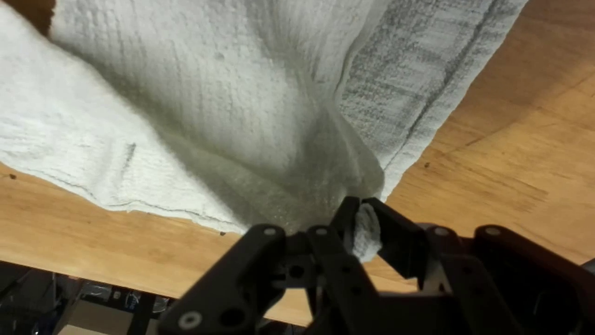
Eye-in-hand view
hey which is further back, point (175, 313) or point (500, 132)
Point (500, 132), it's more distant.
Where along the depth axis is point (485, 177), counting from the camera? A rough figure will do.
It's 226 millimeters away.
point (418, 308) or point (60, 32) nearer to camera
Point (418, 308) is the nearer one.
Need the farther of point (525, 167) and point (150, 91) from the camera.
Point (525, 167), it's more distant.
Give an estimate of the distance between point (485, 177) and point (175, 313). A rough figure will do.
My estimate is 211 millimeters.
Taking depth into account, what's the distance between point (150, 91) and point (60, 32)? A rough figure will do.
Approximately 47 millimeters.
